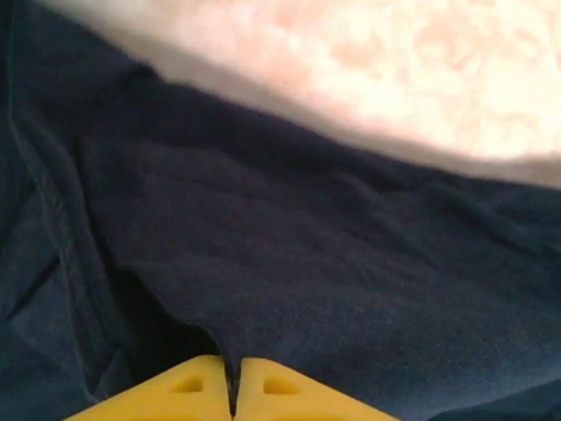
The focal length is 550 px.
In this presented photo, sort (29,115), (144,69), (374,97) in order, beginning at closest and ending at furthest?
(29,115)
(144,69)
(374,97)

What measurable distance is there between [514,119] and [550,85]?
3.8 cm

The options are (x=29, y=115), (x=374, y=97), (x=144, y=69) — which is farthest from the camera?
(x=374, y=97)

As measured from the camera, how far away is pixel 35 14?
0.226 meters

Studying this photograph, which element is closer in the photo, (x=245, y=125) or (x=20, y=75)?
(x=20, y=75)

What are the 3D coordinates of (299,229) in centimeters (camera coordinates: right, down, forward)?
(0.9, 0.9, 26.3)

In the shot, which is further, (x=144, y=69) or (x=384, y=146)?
(x=384, y=146)

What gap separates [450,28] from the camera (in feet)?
1.058

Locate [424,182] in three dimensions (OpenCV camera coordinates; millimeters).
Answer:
(79, -16, 309)

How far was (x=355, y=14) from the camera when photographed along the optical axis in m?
0.297

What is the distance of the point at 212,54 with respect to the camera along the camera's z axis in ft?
0.866

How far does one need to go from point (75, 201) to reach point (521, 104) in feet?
0.891

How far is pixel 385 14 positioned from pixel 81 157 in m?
0.186

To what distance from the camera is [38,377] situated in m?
0.220

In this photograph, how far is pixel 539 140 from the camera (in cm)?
34.8

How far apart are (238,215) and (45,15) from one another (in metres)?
0.124

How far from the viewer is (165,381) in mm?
81

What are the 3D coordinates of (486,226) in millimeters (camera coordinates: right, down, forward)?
(113, 9, 312)

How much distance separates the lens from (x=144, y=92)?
0.247 metres

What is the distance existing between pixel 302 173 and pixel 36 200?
128mm

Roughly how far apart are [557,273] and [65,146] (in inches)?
10.33

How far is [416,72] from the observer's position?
31.2 centimetres
